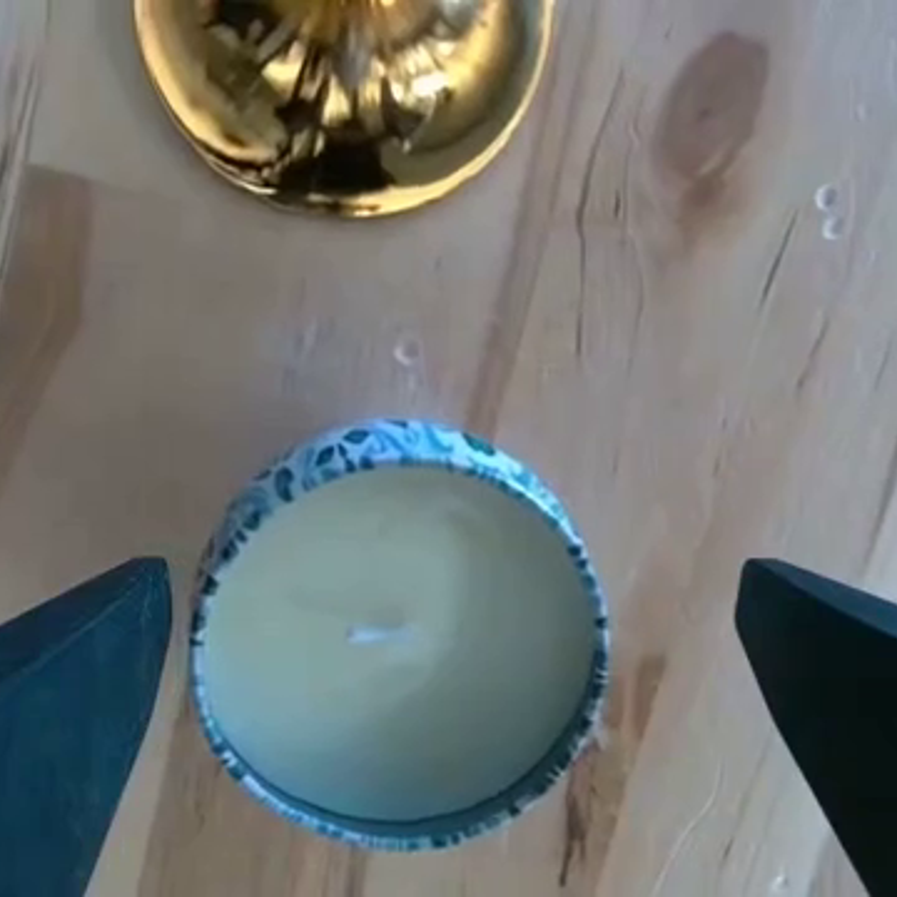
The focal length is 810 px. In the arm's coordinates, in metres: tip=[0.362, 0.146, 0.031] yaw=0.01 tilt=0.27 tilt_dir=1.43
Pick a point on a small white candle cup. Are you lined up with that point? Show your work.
Small white candle cup: at (397, 656)
Where the gripper would land: (464, 572)
Offset right in the image ≈ -0.009 m
Offset up in the image ≈ -0.013 m
Image right, in the arm's axes = (cos(yaw), sin(yaw)) = (cos(0.01), sin(0.01)) = (1.000, 0.010)
Image up, in the arm's axes = (-sin(yaw), cos(yaw)) = (-0.010, 1.000)
Move = offset right × image right + offset up × image up = -0.009 × (1.000, 0.010) + (-0.013) × (-0.010, 1.000) = (-0.009, -0.013) m
New position = tip + move = (0.362, 0.146) + (-0.009, -0.013) = (0.353, 0.133) m
Length of the move = √((-0.009)² + (-0.013)²) = 0.016 m
Lined up (within 0.02 m)? 0.016 < 0.02, so yes
